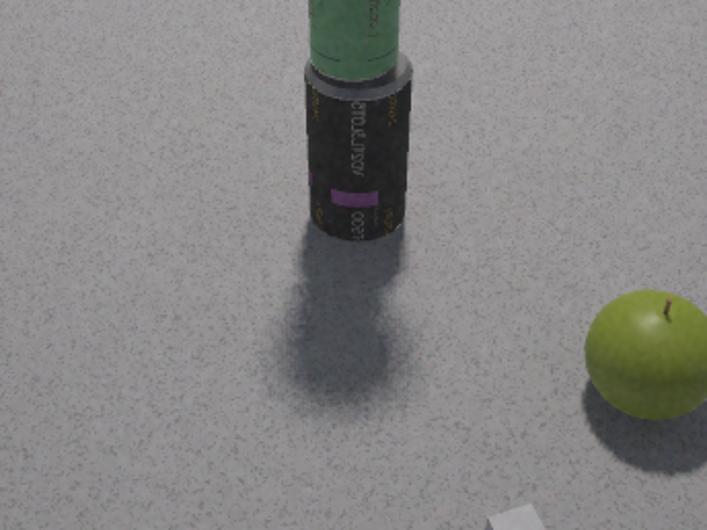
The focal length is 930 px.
- The surface at (379, 200): less than 9.6 inches from camera? True or false?
- False
- Give me the depth of the surface at (313, 177). Answer in inches. Roughly is fine.
- 24 inches
- distance from the surface at (237, 251) to the surface at (379, 200) (inches)? Roughly is fine.
- 4 inches
- How far is the surface at (646, 381) located from the surface at (313, 177) (inches)? Roughly is fine.
- 10 inches
- Now determine: the surface at (259, 477) or the surface at (237, 251), which is farther from the camera?
- The surface at (237, 251)
- Work out how far the surface at (348, 210) is from the camera's viewpoint. Answer in inches. Roughly is fine.
- 24 inches
- Report the depth value at the surface at (648, 448). Answer in inches. Roughly is fine.
- 20 inches
- Can you estimate how far the surface at (648, 448) is from the surface at (259, 477) (inches)? Roughly is fine.
- 8 inches
